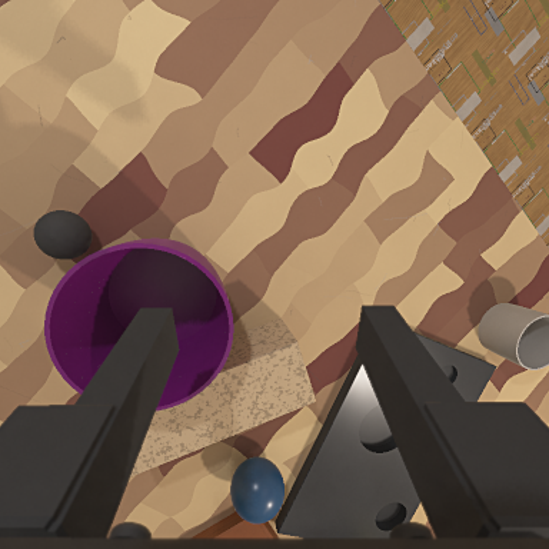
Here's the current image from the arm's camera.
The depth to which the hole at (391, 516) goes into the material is 0.8 cm.
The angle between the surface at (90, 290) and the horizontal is 86°.
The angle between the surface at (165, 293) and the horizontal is 0°.
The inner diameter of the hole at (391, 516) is 3.2 cm.
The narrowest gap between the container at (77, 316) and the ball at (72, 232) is 1.5 cm.
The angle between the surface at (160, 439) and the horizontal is 0°.
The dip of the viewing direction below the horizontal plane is 73°.
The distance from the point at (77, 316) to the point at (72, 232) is 4.9 cm.
